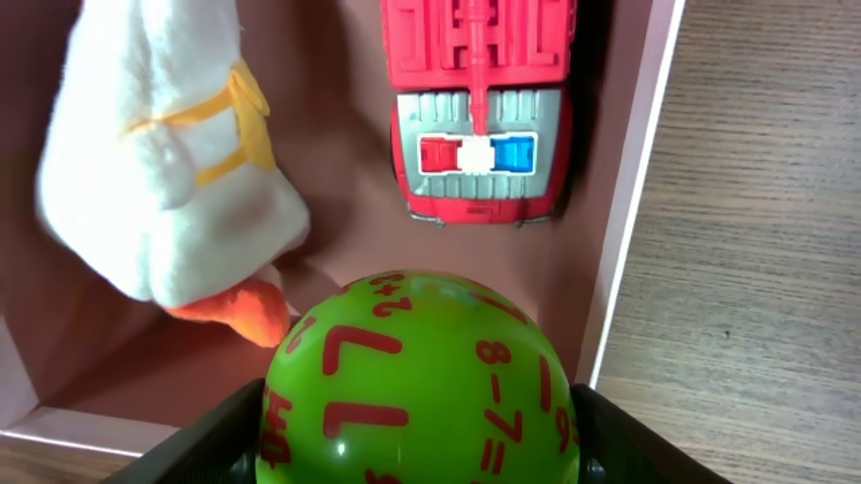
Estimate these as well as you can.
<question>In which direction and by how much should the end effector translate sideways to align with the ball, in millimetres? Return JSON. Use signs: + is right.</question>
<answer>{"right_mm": -1}</answer>
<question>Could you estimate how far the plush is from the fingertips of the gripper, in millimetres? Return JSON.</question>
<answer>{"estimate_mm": 95}</answer>
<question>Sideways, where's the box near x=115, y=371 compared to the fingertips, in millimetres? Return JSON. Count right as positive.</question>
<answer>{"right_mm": -129}</answer>
